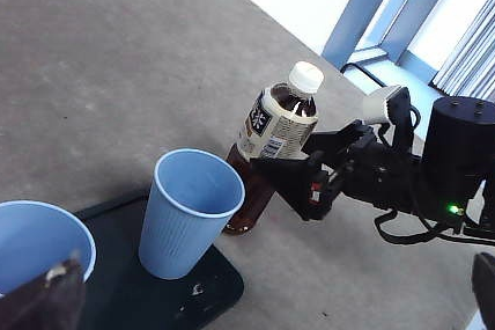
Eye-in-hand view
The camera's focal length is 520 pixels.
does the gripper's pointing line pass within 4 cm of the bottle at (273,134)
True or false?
false
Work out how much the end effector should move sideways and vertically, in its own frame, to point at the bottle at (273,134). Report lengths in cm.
0.7 cm to the left / 10.0 cm down
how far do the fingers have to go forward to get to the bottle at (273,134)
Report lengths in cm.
38.4 cm
